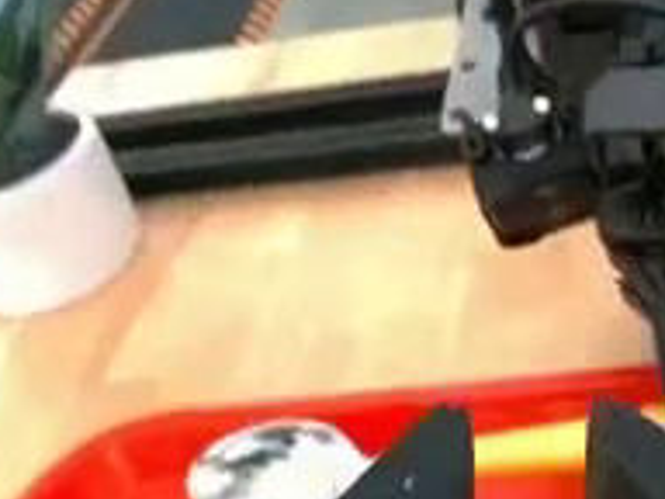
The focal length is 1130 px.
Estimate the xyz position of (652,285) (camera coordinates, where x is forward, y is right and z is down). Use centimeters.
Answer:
(35.3, 10.3, 1.2)

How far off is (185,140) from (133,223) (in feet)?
0.260

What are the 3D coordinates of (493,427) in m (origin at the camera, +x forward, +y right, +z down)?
(0.436, 0.064, 0.070)

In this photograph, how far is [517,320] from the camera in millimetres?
498

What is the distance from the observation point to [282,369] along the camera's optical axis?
515mm

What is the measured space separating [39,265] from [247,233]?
0.107 m

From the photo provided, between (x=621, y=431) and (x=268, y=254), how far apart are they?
49.6cm

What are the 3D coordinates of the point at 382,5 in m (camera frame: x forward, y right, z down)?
(2.683, 0.125, -0.578)

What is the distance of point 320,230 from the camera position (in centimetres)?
59.5

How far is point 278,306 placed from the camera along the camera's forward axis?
0.552 metres

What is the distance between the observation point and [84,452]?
47.1 cm

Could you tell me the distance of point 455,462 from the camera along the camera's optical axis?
92 millimetres

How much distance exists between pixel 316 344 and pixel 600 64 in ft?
0.661

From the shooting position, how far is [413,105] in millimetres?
639

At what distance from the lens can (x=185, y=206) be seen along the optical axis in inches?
25.63

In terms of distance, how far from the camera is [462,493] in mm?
86

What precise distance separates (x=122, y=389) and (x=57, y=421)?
0.107 feet
